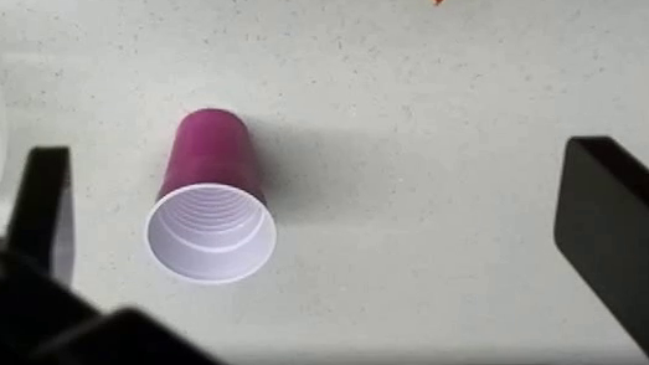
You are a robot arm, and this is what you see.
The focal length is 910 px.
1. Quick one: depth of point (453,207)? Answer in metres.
About 0.78m.
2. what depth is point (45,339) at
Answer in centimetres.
About 10cm.
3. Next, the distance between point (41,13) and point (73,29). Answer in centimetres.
About 3cm.
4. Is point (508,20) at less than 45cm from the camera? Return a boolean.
False
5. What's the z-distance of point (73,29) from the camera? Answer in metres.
About 0.65m.
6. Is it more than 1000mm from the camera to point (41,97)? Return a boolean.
False
